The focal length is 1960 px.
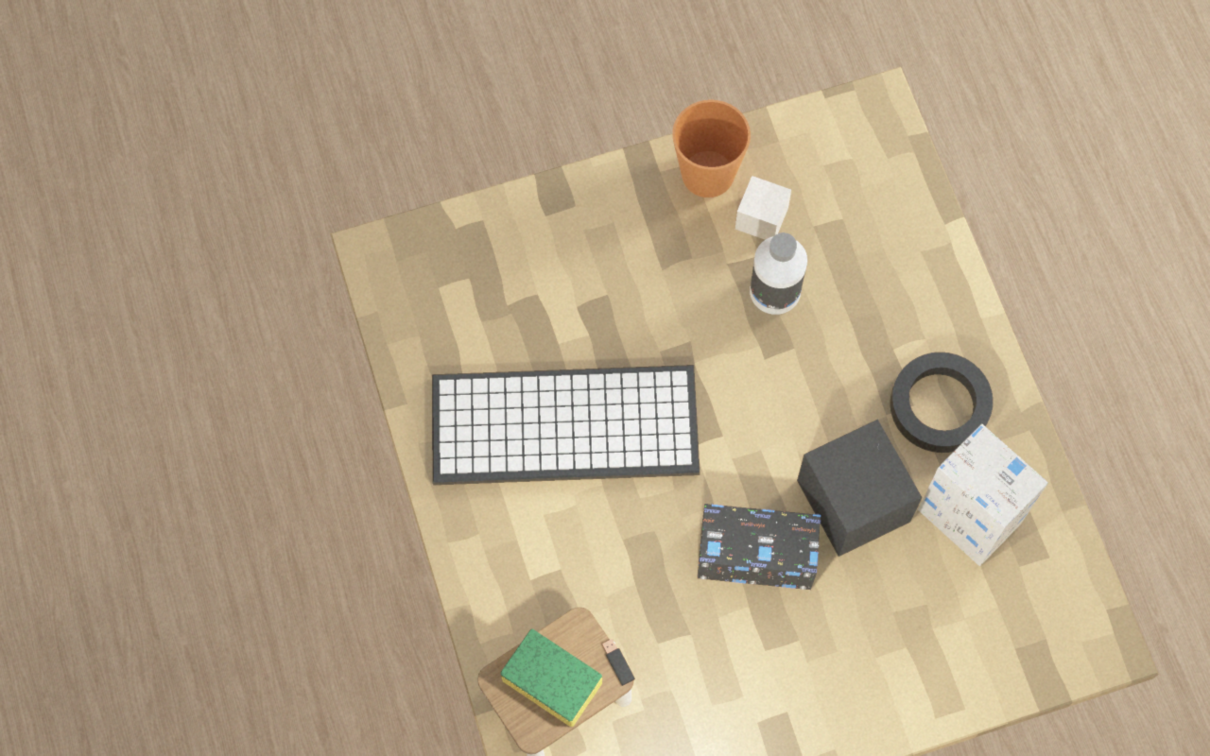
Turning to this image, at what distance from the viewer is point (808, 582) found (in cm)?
214.2

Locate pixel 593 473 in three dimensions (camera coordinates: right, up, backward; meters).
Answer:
(-0.013, -0.108, -2.206)

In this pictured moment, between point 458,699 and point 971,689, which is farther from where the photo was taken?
point 458,699

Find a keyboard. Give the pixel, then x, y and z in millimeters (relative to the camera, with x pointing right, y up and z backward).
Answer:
(564, 424), at (-46, -53, -2223)

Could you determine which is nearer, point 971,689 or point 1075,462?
point 971,689

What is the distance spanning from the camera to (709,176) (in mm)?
2263

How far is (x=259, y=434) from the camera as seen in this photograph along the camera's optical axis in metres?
3.12

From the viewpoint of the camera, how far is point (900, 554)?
2.18m

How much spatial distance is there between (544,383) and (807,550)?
0.36 m

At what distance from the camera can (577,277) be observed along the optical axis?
2305 millimetres

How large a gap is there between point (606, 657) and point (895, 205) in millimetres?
665

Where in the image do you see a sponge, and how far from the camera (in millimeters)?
(551, 678), 2015 millimeters

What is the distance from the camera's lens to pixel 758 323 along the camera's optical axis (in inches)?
89.86

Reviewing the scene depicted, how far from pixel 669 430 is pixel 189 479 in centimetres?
114.7

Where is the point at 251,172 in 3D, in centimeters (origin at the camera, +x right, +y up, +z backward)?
(-59.1, 34.4, -328.7)

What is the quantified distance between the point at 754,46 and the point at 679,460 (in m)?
1.34

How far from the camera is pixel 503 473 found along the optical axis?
2207 millimetres

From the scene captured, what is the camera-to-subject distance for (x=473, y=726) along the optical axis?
2.96 metres

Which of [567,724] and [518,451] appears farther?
[518,451]
